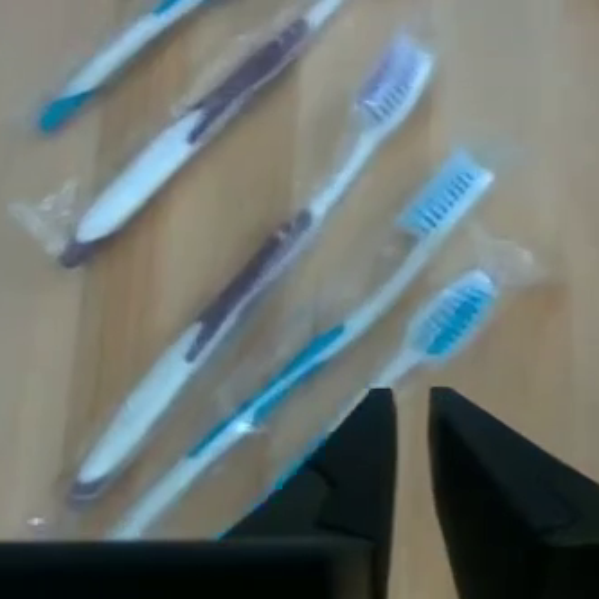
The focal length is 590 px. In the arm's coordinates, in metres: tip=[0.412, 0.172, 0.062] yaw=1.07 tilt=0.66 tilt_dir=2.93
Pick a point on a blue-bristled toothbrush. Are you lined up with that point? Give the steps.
Blue-bristled toothbrush: pixel (454, 191)
Going straight down, the gripper lands at: (451, 439)
Gap right in the picture ≈ 0.004 m
Gap up in the picture ≈ 0.073 m
Picture right, in the arm's axes = (cos(yaw), sin(yaw)) = (cos(1.07), sin(1.07)) = (0.480, 0.877)
Picture up, in the arm's axes = (-sin(yaw), cos(yaw)) = (-0.877, 0.480)
Move = gap right * picture right + gap up * picture up = 0.004 * (0.480, 0.877) + 0.073 * (-0.877, 0.480) = (-0.062, 0.039) m
Target = tip + move = (0.412, 0.172) + (-0.062, 0.039) = (0.350, 0.211) m
Distance to move = sqrt((-0.062)^2 + 0.039^2) = 0.073 m
Lined up (within 0.02 m)? 0.073 >= 0.02, so no
